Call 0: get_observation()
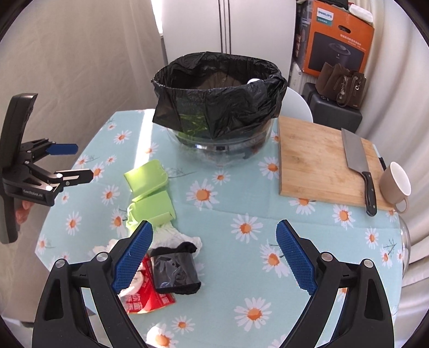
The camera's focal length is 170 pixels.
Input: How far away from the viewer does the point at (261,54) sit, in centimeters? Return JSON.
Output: {"result_cm": 99.4}
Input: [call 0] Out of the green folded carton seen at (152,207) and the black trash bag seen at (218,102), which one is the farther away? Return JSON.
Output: {"result": "green folded carton"}
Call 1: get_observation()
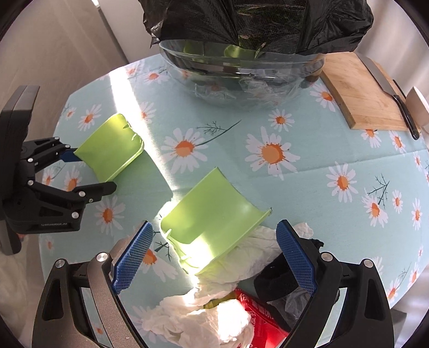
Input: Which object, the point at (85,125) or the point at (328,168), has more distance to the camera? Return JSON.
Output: {"result": "point at (85,125)"}
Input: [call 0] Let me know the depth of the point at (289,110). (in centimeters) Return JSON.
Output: {"result_cm": 47.2}
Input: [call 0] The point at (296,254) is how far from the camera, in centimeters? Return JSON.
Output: {"result_cm": 7.9}
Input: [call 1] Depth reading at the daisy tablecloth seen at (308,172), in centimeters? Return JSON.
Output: {"result_cm": 17.7}
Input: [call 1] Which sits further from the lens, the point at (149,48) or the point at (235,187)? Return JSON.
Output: {"result": "point at (149,48)"}
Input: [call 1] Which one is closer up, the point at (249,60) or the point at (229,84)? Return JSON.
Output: {"result": "point at (249,60)"}
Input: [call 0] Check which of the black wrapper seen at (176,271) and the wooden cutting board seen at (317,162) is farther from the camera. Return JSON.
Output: {"result": "wooden cutting board"}
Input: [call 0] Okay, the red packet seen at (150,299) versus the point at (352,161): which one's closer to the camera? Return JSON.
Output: {"result": "red packet seen at (150,299)"}
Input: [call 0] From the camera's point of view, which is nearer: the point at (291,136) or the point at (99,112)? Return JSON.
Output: {"result": "point at (291,136)"}
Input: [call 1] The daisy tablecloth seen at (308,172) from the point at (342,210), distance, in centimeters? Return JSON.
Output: {"result_cm": 6.6}
